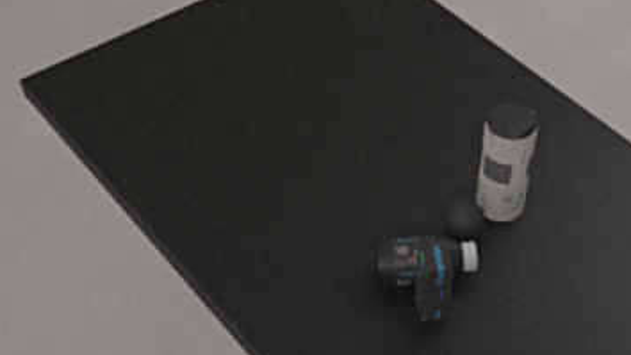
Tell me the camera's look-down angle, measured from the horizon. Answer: 47 deg
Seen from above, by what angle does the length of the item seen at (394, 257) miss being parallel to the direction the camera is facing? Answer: 89 deg
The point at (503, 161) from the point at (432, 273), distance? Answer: 15.1 cm
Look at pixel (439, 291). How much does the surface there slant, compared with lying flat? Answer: 90 deg
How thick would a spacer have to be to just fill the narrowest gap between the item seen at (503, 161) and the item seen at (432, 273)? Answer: 11.5 cm
